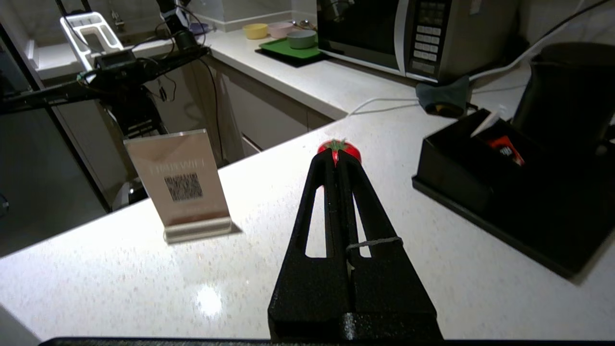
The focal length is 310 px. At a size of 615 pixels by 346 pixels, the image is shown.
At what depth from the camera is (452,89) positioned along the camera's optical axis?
0.716 m

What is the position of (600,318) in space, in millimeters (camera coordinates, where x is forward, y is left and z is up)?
(331, -319, -157)

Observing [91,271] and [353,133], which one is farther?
[353,133]

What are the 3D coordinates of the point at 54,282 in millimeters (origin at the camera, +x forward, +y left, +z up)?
(410, 336, -145)

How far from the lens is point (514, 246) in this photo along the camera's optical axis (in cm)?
40.5

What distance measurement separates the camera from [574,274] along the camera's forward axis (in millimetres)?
361

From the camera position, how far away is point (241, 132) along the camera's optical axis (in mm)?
1495

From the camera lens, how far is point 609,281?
0.364 m

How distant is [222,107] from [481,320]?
4.681ft

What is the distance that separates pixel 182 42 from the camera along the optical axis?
1293 millimetres

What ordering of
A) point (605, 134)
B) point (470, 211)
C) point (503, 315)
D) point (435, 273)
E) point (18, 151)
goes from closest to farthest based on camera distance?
1. point (503, 315)
2. point (435, 273)
3. point (470, 211)
4. point (605, 134)
5. point (18, 151)

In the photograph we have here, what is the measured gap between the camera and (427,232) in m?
0.442

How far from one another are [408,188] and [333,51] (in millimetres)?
644

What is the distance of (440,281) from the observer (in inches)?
14.96

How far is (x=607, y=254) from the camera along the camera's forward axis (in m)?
0.392

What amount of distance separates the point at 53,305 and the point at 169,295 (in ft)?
0.476

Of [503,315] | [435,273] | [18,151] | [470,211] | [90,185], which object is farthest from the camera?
[90,185]

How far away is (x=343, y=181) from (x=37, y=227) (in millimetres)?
1833

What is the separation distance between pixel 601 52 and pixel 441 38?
0.320 metres

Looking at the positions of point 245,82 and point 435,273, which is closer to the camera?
point 435,273

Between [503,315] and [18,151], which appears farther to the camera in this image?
[18,151]

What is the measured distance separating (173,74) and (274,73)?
777 mm

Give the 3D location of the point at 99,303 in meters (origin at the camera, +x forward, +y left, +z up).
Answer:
(0.382, 0.258, -0.161)
